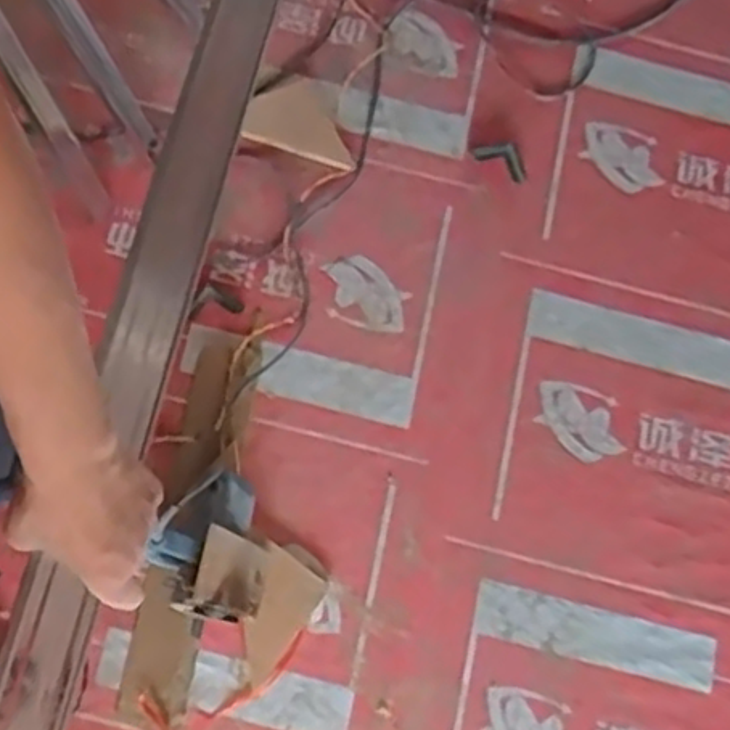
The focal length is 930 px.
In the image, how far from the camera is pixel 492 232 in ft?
5.802

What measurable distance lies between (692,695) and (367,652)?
0.523 metres

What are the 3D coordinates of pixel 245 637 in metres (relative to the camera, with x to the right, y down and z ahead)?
(-0.195, 0.437, 1.460)

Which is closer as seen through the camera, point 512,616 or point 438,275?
point 512,616

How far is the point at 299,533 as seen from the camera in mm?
1528

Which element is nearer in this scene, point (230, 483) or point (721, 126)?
point (230, 483)

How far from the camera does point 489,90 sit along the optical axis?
1862 millimetres

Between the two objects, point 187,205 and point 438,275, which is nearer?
point 187,205

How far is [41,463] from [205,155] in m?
0.333

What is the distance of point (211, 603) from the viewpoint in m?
1.345

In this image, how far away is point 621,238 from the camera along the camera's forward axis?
178.6 centimetres

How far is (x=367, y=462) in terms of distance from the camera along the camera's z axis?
5.236 feet

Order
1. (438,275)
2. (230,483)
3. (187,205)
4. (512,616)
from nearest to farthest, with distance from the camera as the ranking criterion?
1. (187,205)
2. (230,483)
3. (512,616)
4. (438,275)

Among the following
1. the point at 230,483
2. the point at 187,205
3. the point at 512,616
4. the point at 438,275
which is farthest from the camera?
the point at 438,275

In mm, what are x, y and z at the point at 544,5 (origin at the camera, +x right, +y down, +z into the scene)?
(346, -718, 1975)

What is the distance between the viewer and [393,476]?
159.4 centimetres

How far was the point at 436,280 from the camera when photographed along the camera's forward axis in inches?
68.99

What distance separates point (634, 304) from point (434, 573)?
607mm

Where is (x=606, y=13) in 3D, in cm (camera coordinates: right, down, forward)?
(50.5, -75.3, 214.1)

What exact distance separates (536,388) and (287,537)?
52.6cm

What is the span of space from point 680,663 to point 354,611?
53.3 centimetres

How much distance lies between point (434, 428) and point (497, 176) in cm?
50.5

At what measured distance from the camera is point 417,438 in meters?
1.624
